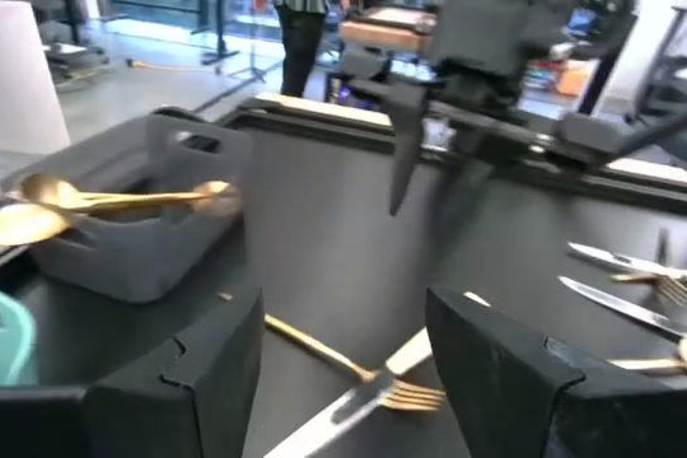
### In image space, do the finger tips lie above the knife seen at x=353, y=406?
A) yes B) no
A)

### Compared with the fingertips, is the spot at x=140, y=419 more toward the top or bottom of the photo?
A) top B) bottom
B)

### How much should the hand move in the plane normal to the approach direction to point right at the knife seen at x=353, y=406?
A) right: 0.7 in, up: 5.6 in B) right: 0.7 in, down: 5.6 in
B)

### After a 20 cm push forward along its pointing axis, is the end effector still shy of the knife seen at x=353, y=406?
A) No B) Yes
A)

